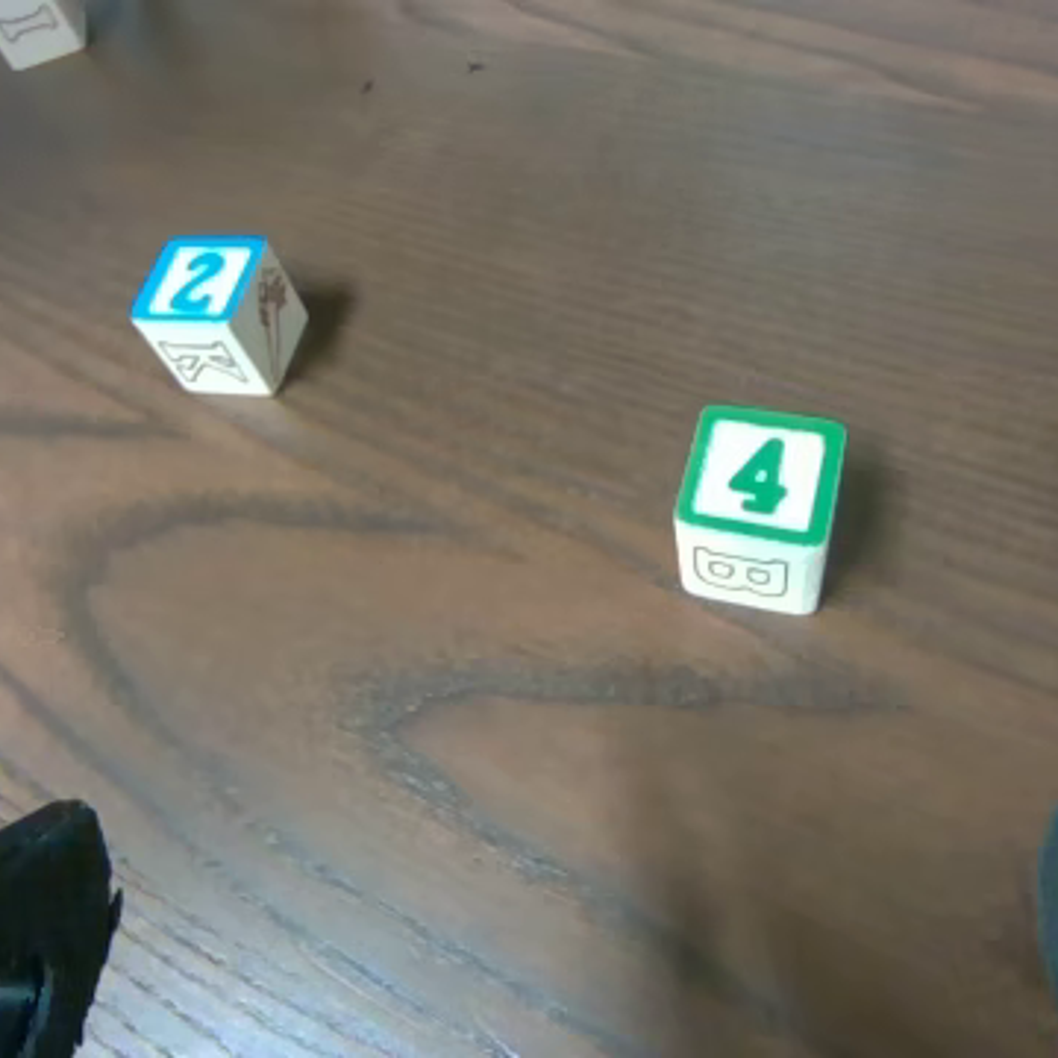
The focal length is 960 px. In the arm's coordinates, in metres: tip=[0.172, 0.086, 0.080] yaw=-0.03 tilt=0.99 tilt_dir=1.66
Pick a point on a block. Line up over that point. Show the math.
Block: at (759, 489)
Spot straight below the gripper: (647, 983)
Gap right in the image ≈ 0.028 m
Gap up in the image ≈ 0.084 m
Image right, in the arm's axes = (cos(yaw), sin(yaw)) = (cos(-0.03), sin(-0.03)) = (1.000, -0.030)
Image up, in the arm's axes = (-sin(yaw), cos(yaw)) = (0.030, 1.000)
Move = gap right · image right + gap up · image up = 0.028 · (1.000, -0.030) + 0.084 · (0.030, 1.000) = (0.031, 0.083) m
Goal = tip + move = (0.172, 0.086) + (0.031, 0.083) = (0.203, 0.169) m
Distance to move = √(0.031² + 0.083²) = 0.089 m
Already lined up (within 0.02 m)? 0.089 ≥ 0.02, so no
